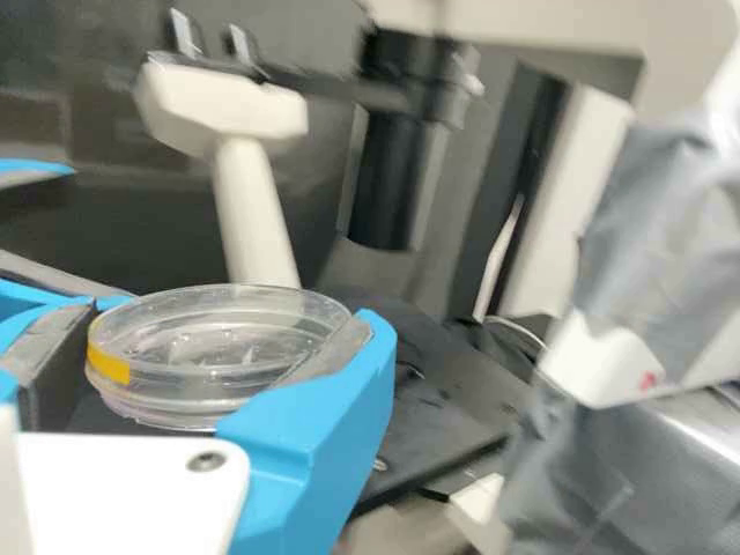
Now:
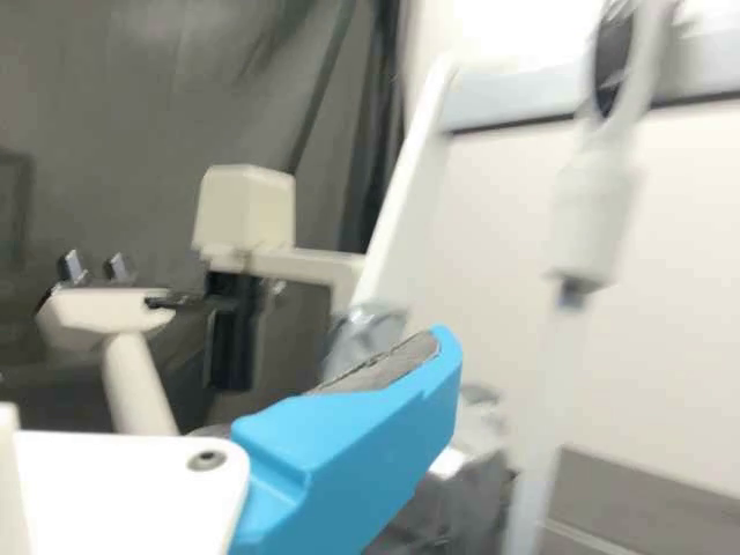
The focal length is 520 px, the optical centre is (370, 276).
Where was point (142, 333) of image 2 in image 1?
[263, 143]
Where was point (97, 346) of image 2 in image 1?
[209, 153]
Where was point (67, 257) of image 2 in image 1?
[174, 19]
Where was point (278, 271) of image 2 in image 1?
[506, 36]
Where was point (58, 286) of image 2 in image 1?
[160, 59]
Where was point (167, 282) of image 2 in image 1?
[304, 86]
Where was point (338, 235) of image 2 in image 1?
hidden
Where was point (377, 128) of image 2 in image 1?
out of view
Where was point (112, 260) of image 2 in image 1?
[235, 36]
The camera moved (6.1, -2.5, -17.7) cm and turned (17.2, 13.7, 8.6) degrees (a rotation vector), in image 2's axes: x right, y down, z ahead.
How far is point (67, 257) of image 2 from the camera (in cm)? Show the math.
Same point in image 1: (174, 19)
Lens distortion: small
With the camera's turn undone = (174, 19) rotated by (-17.2, -13.7, -8.6) degrees = (14, 214)
Parallax in x = 14 − 67 = -53 px
Pixels from centre = 14 − 370 = -356 px
Depth = (focal length × move right − pixels from centre × move ahead) ÷ parallax = (520 × 6.1 − (-356) × (-17.7)) ÷ (-53) = (3172 − 6301.2) ÷ (-53) = -3129.2 ÷ (-53) = 59.0 cm
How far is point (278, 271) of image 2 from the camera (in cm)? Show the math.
Same point in image 1: (506, 36)
Lens distortion: small
With the camera's turn undone = (506, 36) rotated by (-17.2, -13.7, -8.6) degrees = (350, 204)
Parallax in x = 350 − 278 = 72 px
Pixels from centre = 350 − 370 = -20 px
Depth = (focal length × move right − pixels from centre × move ahead) ÷ parallax = (520 × 6.1 − (-20) × (-17.7)) ÷ 72 = (3172 − 354) ÷ 72 = 2818 ÷ 72 = 39.1 cm
